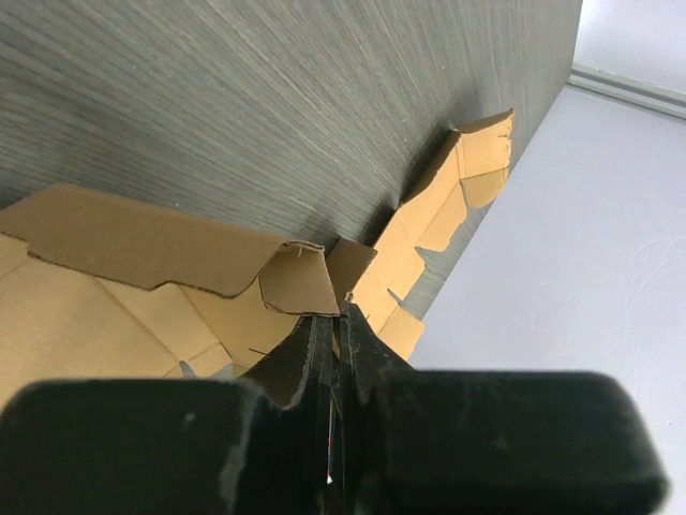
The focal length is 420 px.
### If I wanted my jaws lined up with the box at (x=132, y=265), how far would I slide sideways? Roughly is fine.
left 6 centimeters

